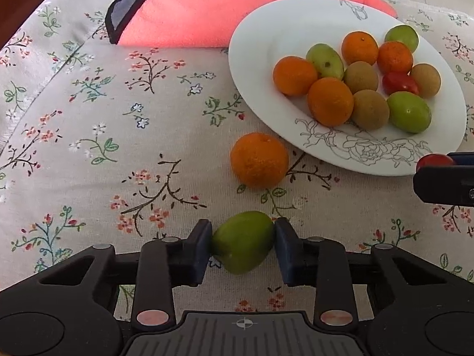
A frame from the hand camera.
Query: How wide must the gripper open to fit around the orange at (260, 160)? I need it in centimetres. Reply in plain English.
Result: For the orange at (260, 160), the width is 3.3 centimetres.
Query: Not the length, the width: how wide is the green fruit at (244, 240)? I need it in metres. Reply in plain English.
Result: To grasp the green fruit at (244, 240), the gripper must open about 0.030 metres.
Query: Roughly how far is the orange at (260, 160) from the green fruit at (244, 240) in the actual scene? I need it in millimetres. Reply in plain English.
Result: The 3D distance between the orange at (260, 160) and the green fruit at (244, 240) comes to 50 millimetres.
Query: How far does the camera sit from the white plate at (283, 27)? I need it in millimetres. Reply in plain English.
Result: The distance from the camera to the white plate at (283, 27) is 265 millimetres.
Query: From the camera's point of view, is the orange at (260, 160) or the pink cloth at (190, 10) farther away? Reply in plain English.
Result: Between the pink cloth at (190, 10) and the orange at (260, 160), the object deeper in the scene is the pink cloth.
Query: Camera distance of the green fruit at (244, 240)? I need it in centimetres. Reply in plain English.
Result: From the viewpoint of this photo, the green fruit at (244, 240) is 13.2 centimetres away.
